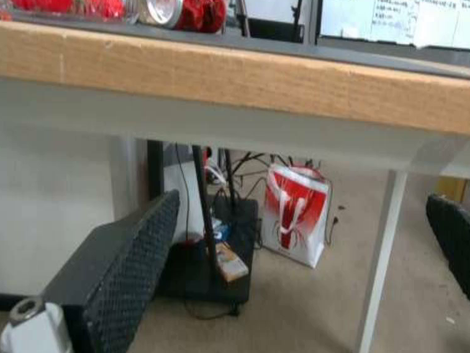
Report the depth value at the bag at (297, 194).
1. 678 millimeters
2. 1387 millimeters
2.
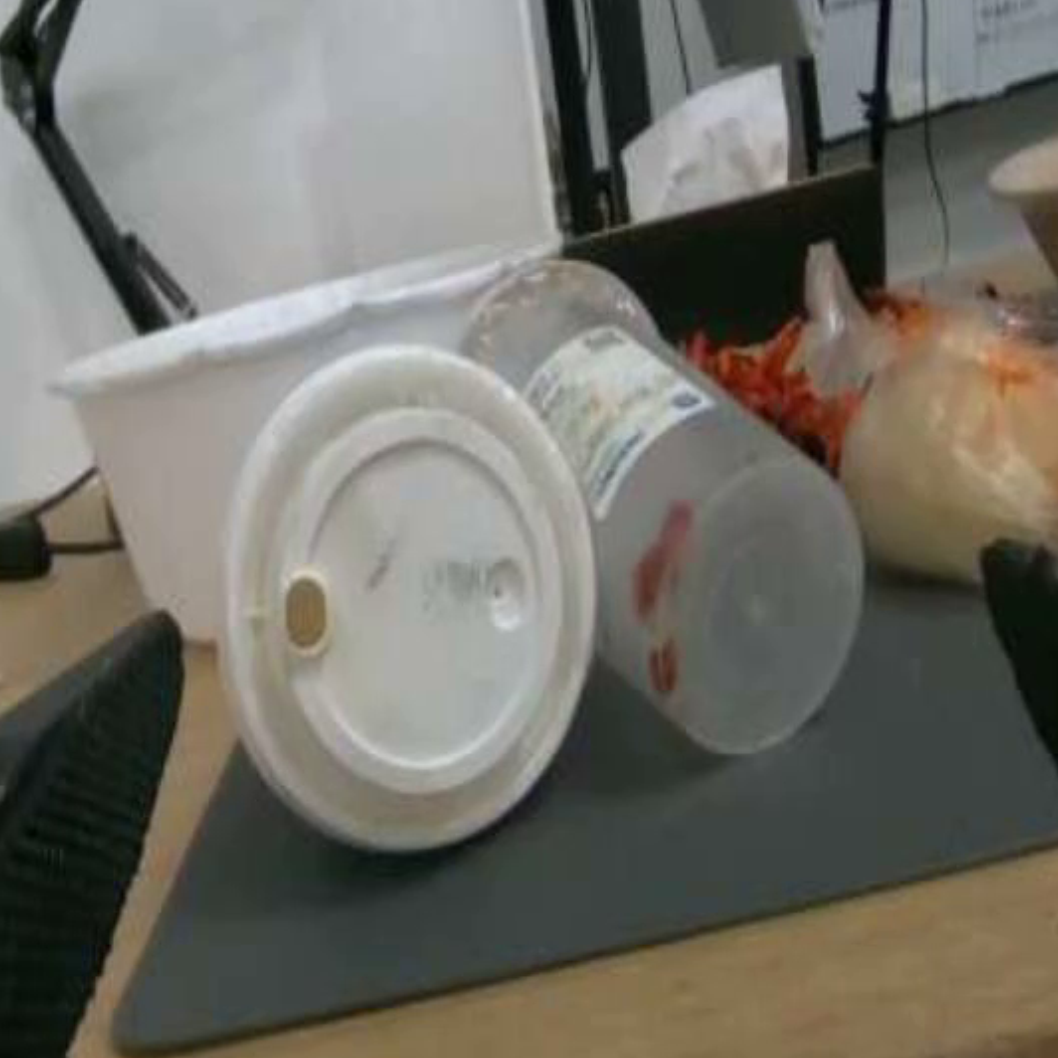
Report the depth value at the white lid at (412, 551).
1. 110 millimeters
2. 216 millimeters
2.
